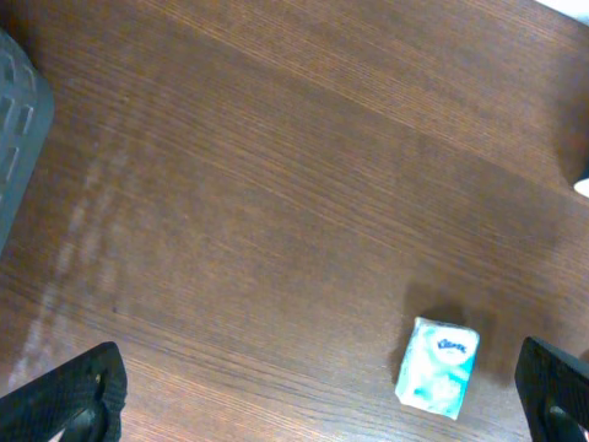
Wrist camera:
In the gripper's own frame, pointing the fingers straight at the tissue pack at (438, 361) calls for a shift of 9.5 centimetres right and 17.7 centimetres down.
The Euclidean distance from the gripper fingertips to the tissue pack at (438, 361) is 26.7 centimetres.
